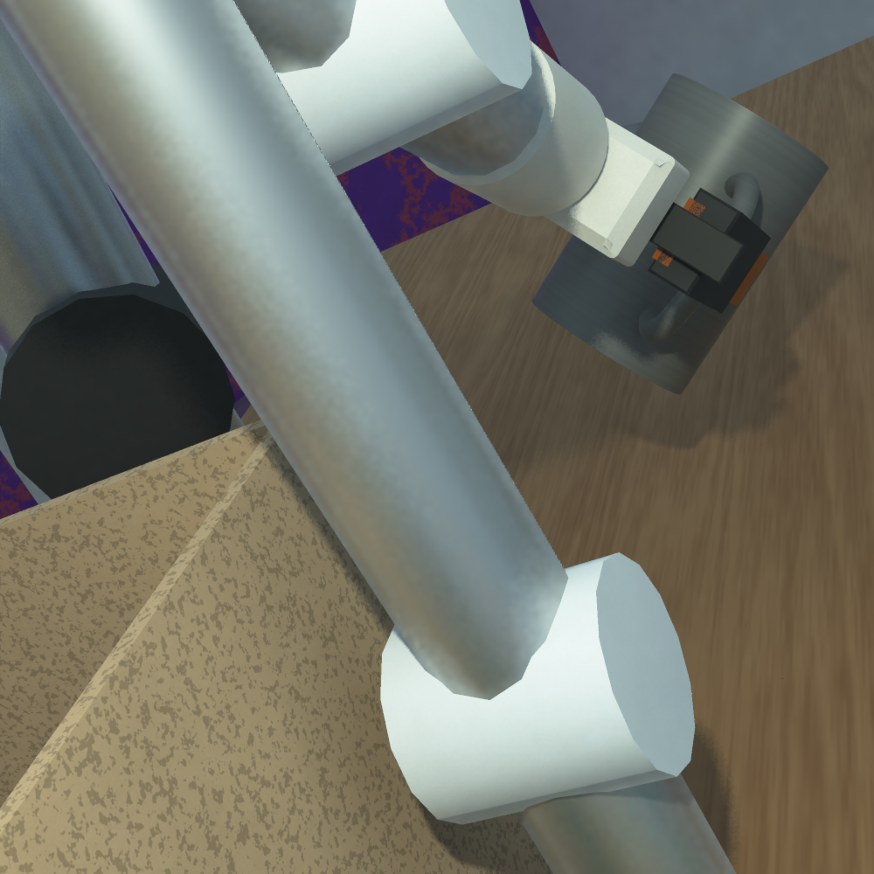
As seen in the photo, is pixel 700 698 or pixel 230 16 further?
pixel 700 698

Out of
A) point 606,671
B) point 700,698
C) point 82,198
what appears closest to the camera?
point 606,671

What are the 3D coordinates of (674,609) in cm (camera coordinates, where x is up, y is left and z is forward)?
(-7.6, -10.5, 64.4)

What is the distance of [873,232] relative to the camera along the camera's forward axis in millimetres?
898

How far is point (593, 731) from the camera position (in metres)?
0.331

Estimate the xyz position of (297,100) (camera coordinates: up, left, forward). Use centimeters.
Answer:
(7.7, 3.2, 33.2)

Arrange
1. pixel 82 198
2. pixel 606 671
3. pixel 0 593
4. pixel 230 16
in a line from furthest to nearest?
pixel 82 198
pixel 0 593
pixel 606 671
pixel 230 16

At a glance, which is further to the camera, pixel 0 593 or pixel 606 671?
pixel 0 593

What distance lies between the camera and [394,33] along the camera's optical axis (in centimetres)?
31.8

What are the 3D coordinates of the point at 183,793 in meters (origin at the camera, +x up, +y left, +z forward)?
(-0.077, 0.055, 0.313)

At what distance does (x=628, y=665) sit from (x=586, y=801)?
3.8 cm

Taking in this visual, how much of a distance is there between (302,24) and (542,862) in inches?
10.29

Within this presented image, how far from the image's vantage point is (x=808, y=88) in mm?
1235

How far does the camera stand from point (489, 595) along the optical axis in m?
0.329

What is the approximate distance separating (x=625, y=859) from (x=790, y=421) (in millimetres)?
421

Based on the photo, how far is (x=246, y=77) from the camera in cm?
28.7

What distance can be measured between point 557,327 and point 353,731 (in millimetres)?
683

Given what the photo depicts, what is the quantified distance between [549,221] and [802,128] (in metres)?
0.236

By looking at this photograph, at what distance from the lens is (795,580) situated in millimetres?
617

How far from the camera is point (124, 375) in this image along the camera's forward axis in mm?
662

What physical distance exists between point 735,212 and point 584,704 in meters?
0.209

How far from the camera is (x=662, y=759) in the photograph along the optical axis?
340mm

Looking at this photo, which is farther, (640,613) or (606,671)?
(640,613)
